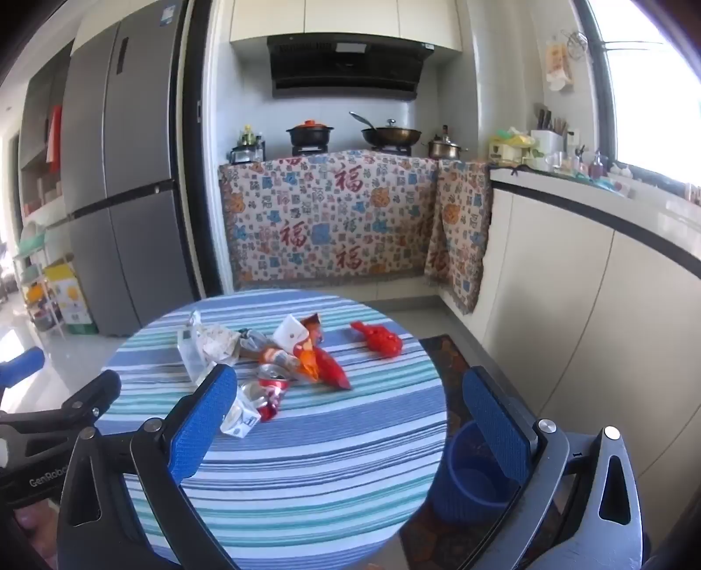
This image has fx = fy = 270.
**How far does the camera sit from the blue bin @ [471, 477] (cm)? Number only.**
57.3

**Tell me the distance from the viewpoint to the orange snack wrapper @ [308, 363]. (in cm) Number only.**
39.3

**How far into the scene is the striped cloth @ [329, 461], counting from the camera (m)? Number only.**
0.295

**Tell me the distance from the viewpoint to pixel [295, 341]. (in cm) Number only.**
43.0

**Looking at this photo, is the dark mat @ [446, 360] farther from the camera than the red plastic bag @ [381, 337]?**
yes

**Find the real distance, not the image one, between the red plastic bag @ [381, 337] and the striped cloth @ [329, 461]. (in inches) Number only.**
9.7

